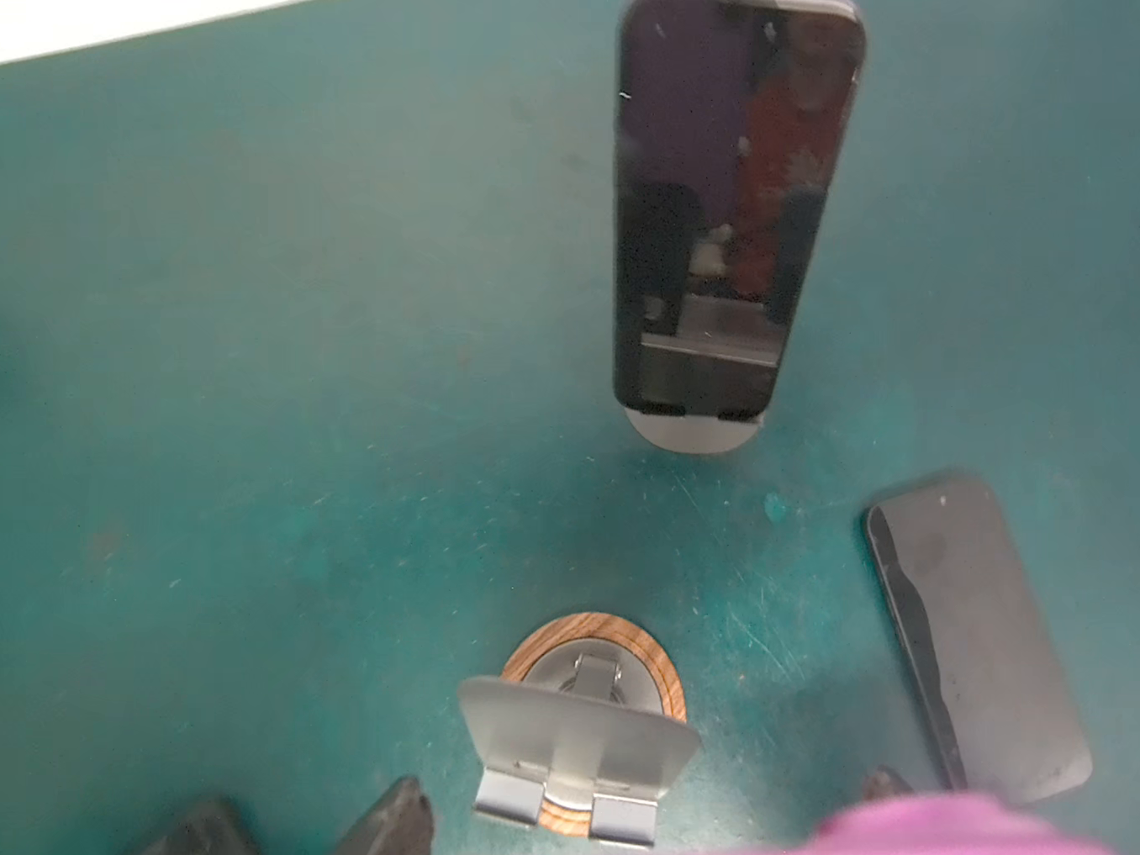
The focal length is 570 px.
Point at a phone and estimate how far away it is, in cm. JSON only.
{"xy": [738, 70], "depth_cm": 16.6}
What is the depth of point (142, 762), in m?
0.276
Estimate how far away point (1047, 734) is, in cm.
27.7
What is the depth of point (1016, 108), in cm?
35.7
